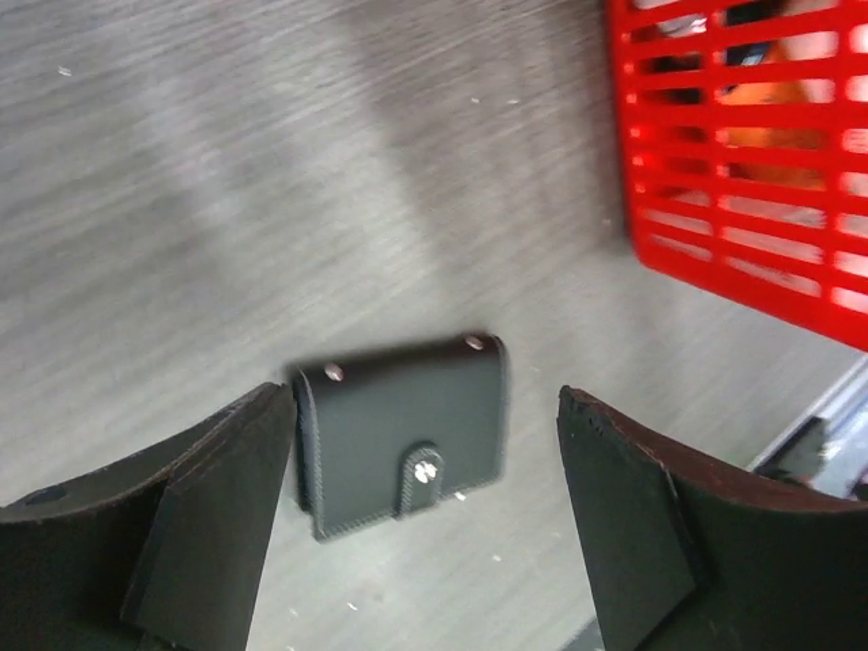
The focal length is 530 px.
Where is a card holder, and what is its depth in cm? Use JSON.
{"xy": [402, 427], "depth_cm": 24.6}
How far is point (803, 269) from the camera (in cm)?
21.6
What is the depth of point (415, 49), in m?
0.22
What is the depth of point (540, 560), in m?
0.35
